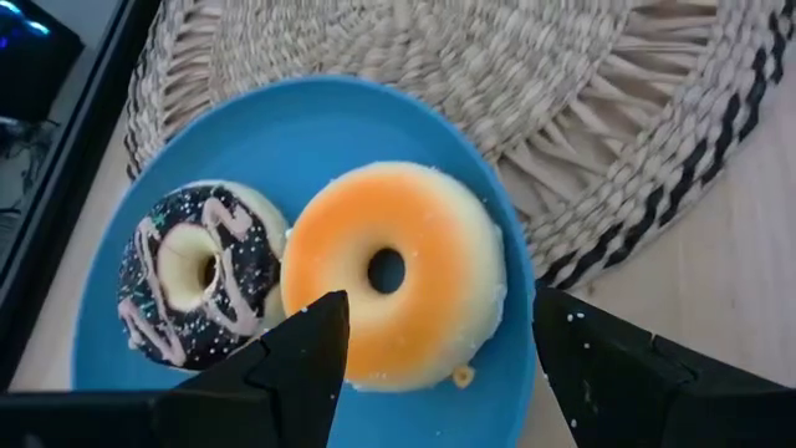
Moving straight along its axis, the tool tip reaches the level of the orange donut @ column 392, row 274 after 1.4 inches.
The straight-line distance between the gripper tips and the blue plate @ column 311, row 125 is 4.4 inches.
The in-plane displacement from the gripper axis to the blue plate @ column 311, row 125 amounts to 2.0 inches left and 1.5 inches up.
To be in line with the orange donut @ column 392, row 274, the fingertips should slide 0.5 inches left.
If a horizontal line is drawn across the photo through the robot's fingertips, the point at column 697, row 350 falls below it.
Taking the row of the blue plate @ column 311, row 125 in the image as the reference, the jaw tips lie below it.
